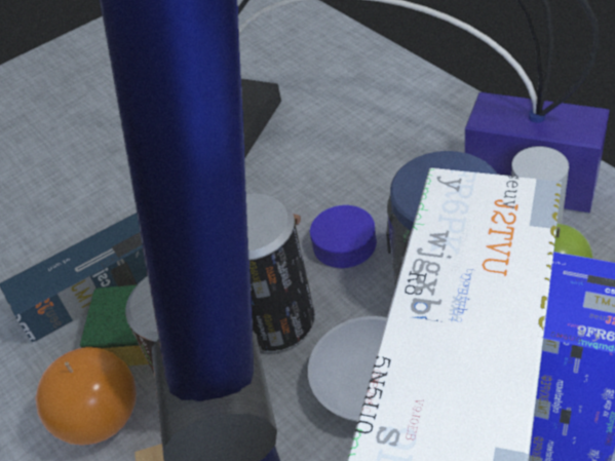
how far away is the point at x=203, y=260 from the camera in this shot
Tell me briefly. Estimated at 12.2 inches.
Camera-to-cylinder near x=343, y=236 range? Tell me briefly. About 27.8 inches.
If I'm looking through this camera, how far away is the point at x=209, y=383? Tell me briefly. Roughly 14.4 inches.
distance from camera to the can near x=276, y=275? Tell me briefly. 23.4 inches, roughly.
